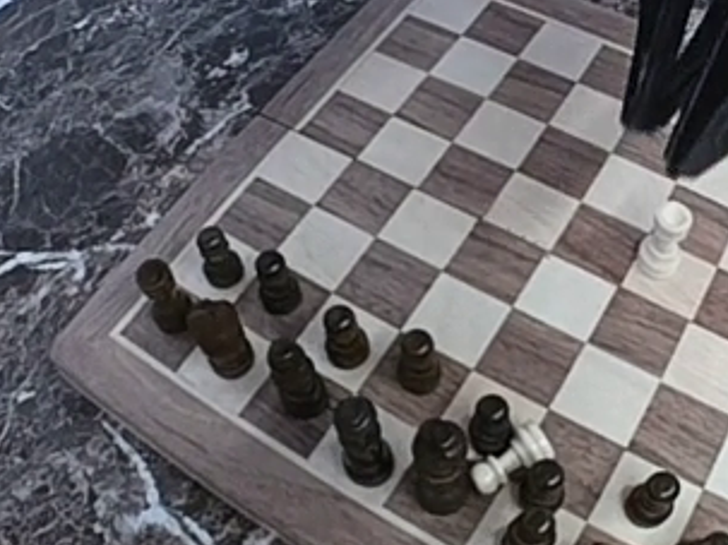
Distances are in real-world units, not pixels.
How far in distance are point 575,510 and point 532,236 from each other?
0.110m

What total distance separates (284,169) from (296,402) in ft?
0.369

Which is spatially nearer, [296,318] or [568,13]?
[296,318]

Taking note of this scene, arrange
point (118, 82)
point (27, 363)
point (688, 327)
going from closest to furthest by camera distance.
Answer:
1. point (688, 327)
2. point (27, 363)
3. point (118, 82)

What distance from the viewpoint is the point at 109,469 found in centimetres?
30.9

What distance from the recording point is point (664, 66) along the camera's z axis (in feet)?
0.756

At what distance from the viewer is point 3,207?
1.266ft

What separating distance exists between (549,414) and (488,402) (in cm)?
3.5

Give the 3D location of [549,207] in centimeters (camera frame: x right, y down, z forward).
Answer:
(7.4, -2.6, 32.5)

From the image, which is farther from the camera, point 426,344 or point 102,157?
point 102,157

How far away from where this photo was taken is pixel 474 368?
292mm

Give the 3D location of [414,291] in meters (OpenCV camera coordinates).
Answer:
(0.019, 0.007, 0.311)

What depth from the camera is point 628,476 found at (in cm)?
26.4

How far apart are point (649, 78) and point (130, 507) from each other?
0.786ft

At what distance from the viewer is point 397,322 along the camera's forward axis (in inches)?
12.00

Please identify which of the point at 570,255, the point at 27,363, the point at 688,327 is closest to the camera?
the point at 688,327

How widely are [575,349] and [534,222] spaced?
0.058 metres

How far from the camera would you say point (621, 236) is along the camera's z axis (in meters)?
0.315

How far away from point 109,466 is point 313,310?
10.3cm

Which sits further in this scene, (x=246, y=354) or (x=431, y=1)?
(x=431, y=1)

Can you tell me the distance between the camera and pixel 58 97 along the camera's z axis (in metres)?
0.425

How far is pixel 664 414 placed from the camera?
0.274 m

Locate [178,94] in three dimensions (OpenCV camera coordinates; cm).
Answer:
(-9.7, -9.1, 41.6)
